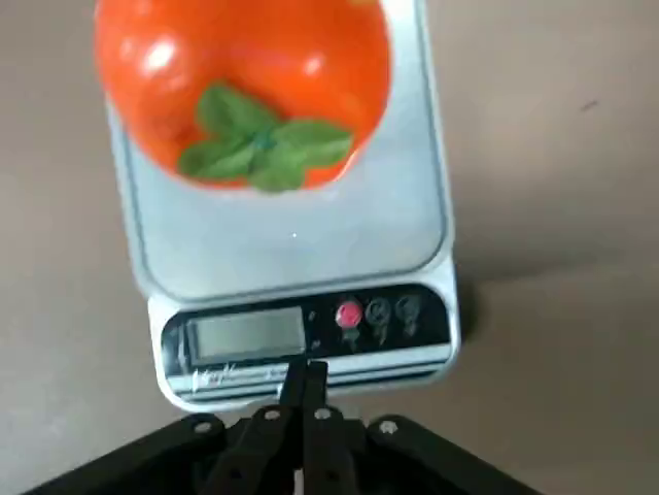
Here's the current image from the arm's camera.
1. distance from camera to the red button near <350, 315>, in inches?
Roughly 7.7 in.
2. Is the spot at pixel <173, 303> nearer than 10 in to the camera or not? Write 1 for yes and 0 for no.
1
3. Who's farther from the camera here, the spot at pixel <283, 410> or the spot at pixel <65, 210>?
The spot at pixel <65, 210>.
4. camera to the spot at pixel <478, 266> distance pls
Use inches.
Roughly 8.5 in.
